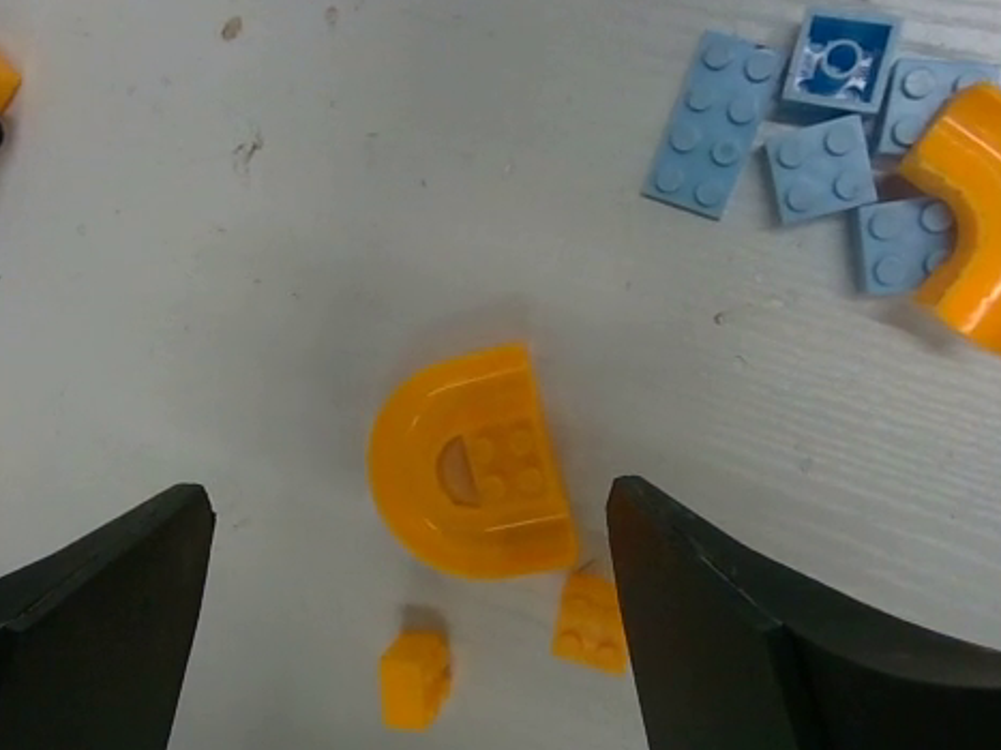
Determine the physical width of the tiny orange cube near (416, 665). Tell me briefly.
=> About 0.6 inches, judging by the image.
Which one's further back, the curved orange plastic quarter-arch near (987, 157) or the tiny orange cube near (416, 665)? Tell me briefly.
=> The tiny orange cube, I'd say.
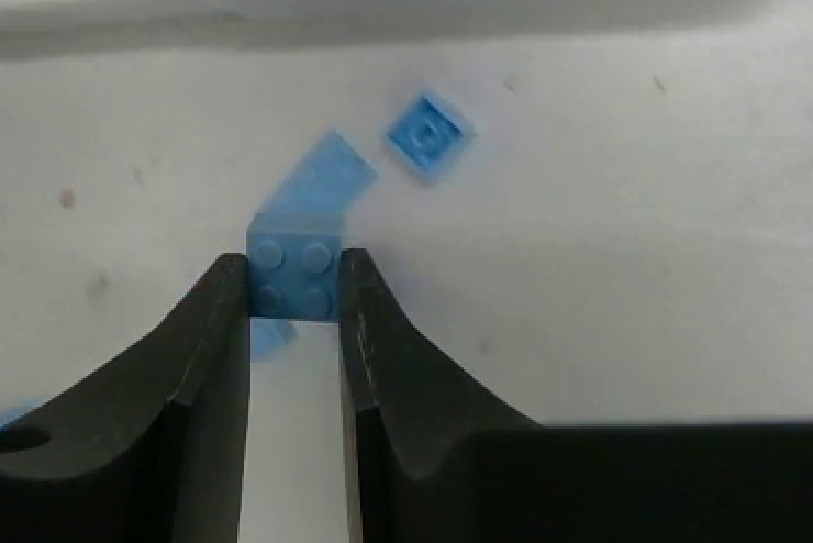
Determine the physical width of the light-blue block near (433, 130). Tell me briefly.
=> About 0.6 inches, judging by the image.
